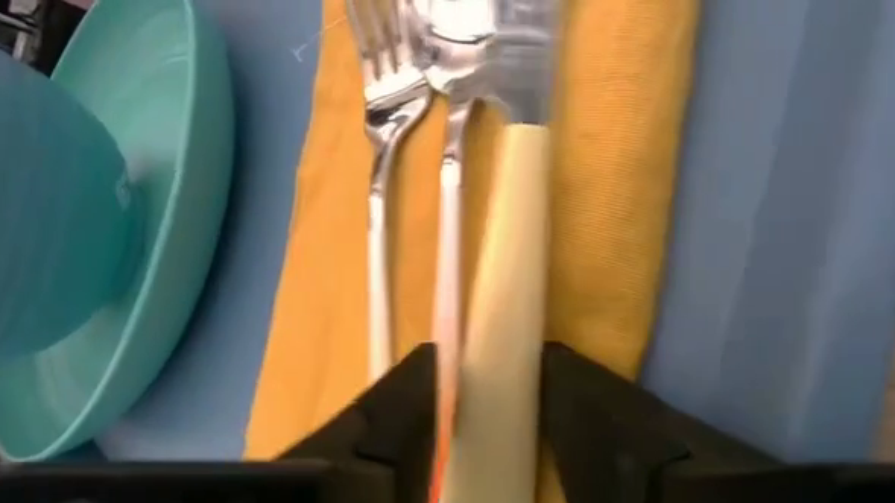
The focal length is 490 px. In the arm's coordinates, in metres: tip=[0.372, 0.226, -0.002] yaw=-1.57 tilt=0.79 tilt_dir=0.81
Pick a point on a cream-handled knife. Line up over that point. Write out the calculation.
Cream-handled knife: pixel (500, 335)
Spot straight below the gripper: (487, 359)
Offset right in the image ≈ 0.012 m
Offset up in the image ≈ 0.004 m
Image right, in the arm's axes = (cos(yaw), sin(yaw)) = (cos(-1.57), sin(-1.57)) = (0.001, -1.000)
Image up, in the arm's axes = (-sin(yaw), cos(yaw)) = (1.000, 0.001)
Move = offset right * image right + offset up * image up = 0.012 * (0.001, -1.000) + 0.004 * (1.000, 0.001) = (0.004, -0.012) m
Goal = tip + move = (0.372, 0.226) + (0.004, -0.012) = (0.376, 0.214) m
Length of the move = sqrt(0.004^2 + (-0.012)^2) = 0.013 m
Already lined up (within 0.02 m)? 0.013 < 0.02, so yes
